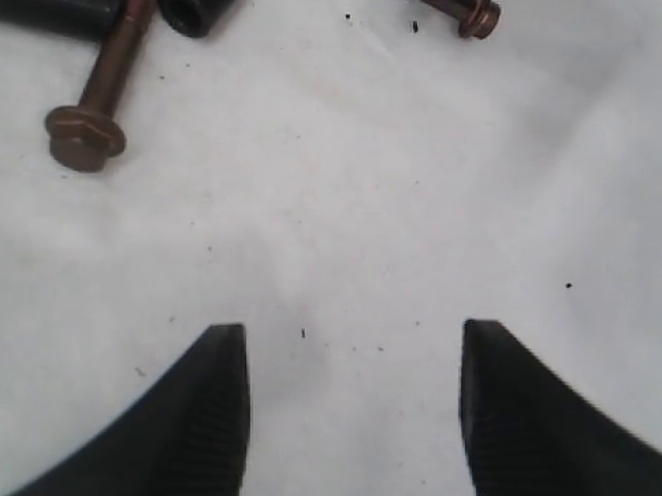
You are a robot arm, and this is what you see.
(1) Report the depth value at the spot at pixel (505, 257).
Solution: 0.242 meters.
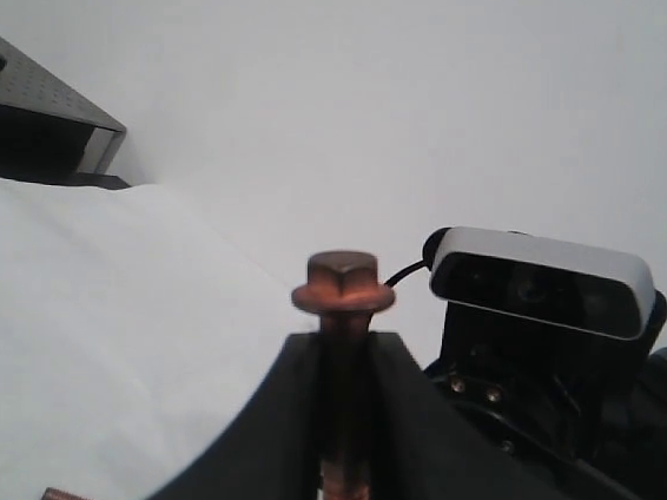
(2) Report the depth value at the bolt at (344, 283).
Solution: 0.102 meters.
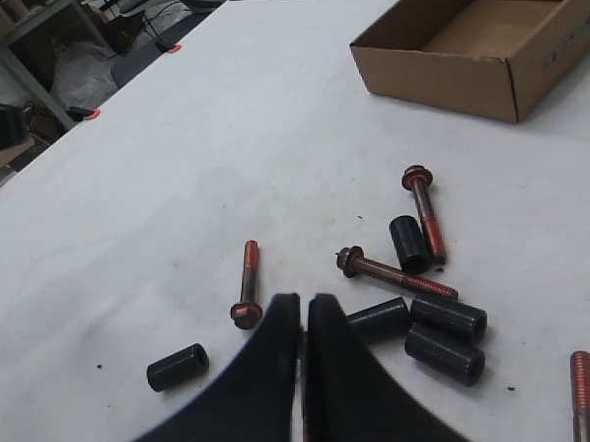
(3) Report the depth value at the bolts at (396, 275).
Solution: 0.284 meters.
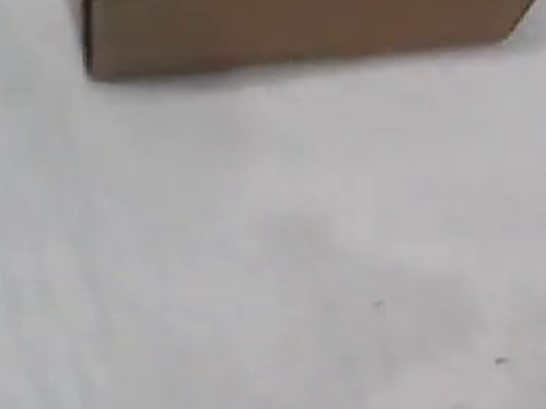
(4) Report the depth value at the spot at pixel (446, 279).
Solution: 0.320 meters.
